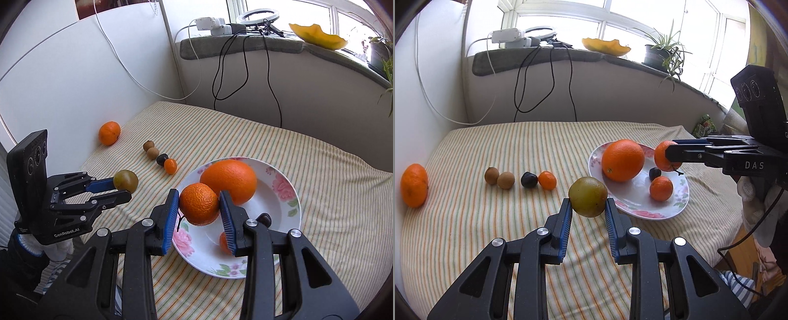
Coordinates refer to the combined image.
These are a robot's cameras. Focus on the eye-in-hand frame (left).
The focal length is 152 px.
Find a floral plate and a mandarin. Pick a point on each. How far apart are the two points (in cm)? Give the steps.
Floral plate: pixel (292, 196), depth ~ 17.2 cm
Mandarin: pixel (200, 205), depth ~ 11.0 cm
Gap across the image ~ 13.0 cm
Depth gap = 17.2 - 11.0 = 6.2 cm
Distance = sqrt(gap across the image**2 + depth gap**2) = sqrt(13.0**2 + 6.2**2) = 14.4 cm
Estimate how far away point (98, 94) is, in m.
0.349
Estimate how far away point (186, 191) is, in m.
0.120
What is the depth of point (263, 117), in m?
0.461
